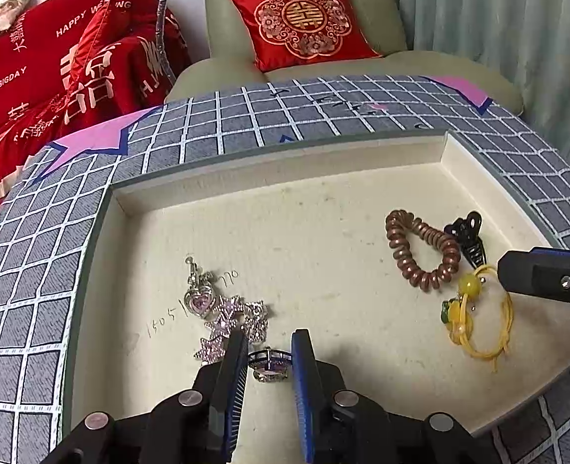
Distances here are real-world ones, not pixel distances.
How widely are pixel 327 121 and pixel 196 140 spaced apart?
143mm

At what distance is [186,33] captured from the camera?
1.235m

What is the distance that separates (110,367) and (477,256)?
0.231 metres

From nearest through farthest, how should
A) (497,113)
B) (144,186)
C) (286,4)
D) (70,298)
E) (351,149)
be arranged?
1. (70,298)
2. (144,186)
3. (351,149)
4. (497,113)
5. (286,4)

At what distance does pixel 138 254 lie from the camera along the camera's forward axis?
0.652 feet

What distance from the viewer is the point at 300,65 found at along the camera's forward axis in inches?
33.51

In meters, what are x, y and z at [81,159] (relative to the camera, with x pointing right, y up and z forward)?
(-0.256, 0.099, 0.325)

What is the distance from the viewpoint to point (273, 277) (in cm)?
17.9

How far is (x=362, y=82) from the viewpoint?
16.68 inches

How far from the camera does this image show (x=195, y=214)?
222mm

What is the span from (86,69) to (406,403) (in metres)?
0.928

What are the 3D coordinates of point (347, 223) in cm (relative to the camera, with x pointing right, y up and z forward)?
(4.2, 0.6, 20.8)

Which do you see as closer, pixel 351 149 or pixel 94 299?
pixel 94 299

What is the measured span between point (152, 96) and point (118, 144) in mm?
483

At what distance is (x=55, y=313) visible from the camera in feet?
0.553

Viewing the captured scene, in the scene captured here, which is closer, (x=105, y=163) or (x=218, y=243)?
(x=218, y=243)

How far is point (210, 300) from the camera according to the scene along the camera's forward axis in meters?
0.164

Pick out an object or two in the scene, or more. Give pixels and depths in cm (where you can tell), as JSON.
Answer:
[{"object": "grid-patterned tablecloth", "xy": [17, 268], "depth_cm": 20.1}, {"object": "pink charm chain", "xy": [227, 313]}, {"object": "ring", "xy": [270, 366]}, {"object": "cream tray", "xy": [177, 238], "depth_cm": 20.7}]
